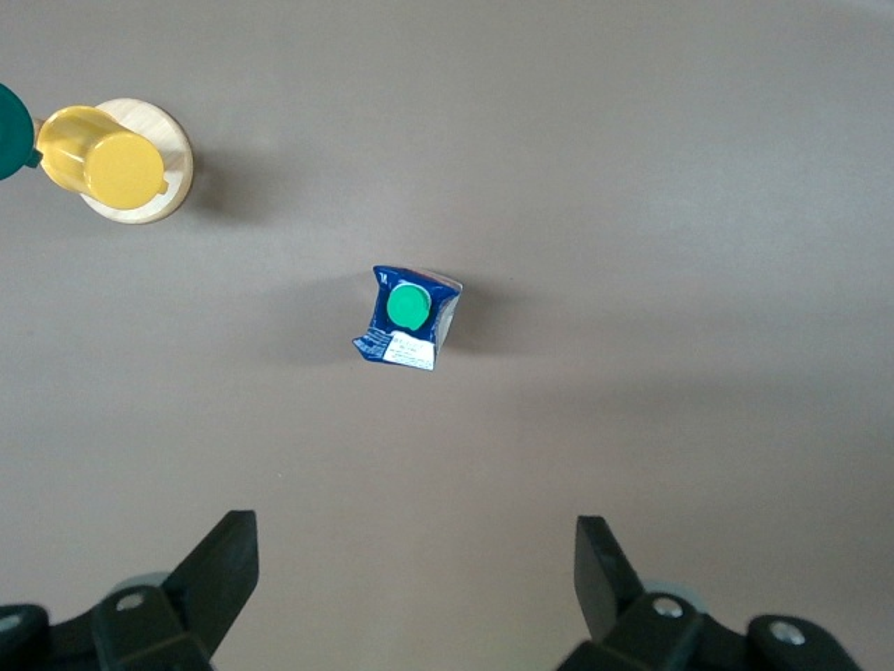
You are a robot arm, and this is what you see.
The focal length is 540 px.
1. Estimate the camera's range to the round green cap near (408, 299).
About 408 millimetres from the camera.
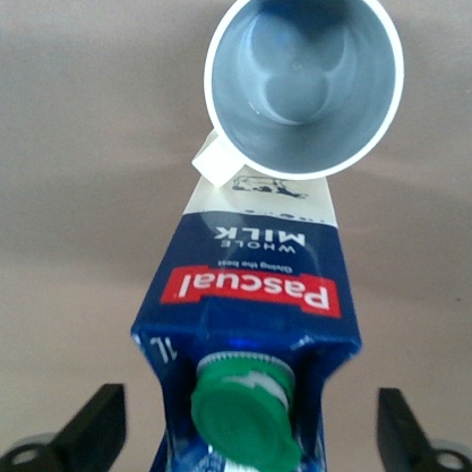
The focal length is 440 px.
2. Estimate the camera's range to the mug.
About 264 millimetres from the camera.
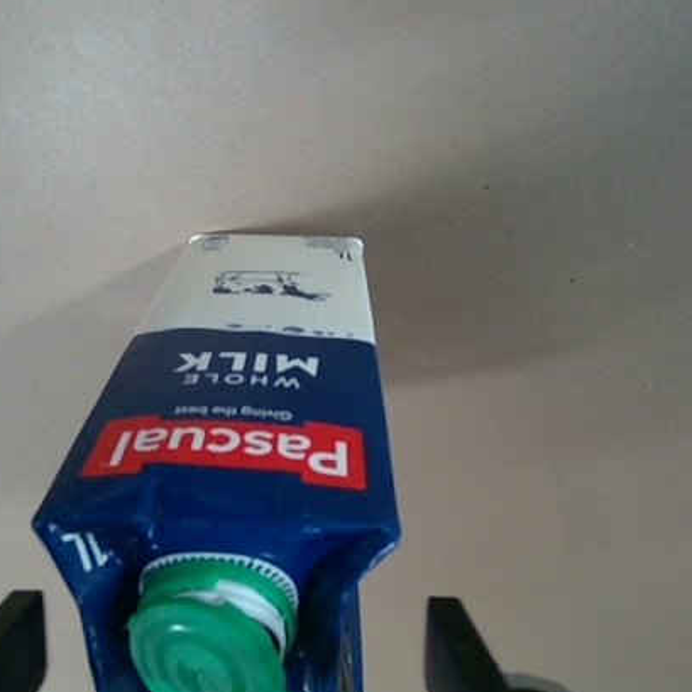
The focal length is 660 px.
3. Estimate the camera's range to the round green cap.
About 113 millimetres from the camera.
